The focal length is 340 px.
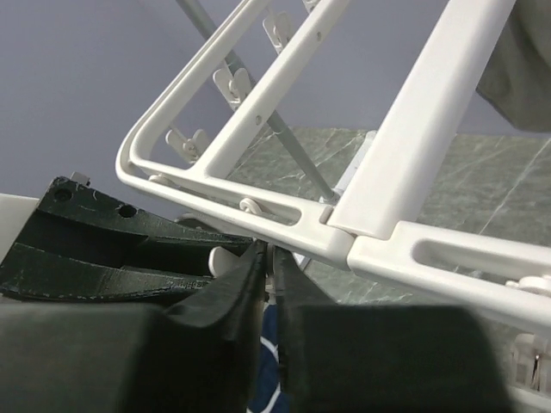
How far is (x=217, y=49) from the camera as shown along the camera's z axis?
0.239 m

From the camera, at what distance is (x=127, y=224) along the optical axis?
169 millimetres

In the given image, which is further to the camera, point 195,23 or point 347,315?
point 195,23

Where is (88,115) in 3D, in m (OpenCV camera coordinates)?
(-0.442, -0.203, 0.765)

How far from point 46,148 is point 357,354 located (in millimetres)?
866

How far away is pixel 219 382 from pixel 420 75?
0.127m

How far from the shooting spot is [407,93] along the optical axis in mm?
129

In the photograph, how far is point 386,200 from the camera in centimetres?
10.5

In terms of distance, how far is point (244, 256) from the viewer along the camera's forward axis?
0.118m

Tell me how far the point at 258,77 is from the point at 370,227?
80.1cm

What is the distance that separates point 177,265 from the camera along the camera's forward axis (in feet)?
0.553

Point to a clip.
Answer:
(271, 250)

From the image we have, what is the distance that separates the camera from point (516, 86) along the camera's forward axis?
0.363 m

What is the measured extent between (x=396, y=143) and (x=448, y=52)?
50 millimetres

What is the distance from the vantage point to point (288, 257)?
120 mm

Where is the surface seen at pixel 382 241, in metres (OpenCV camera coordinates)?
(0.029, 0.011, 0.098)

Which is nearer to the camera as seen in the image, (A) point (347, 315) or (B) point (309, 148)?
(A) point (347, 315)

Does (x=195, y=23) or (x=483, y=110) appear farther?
(x=483, y=110)
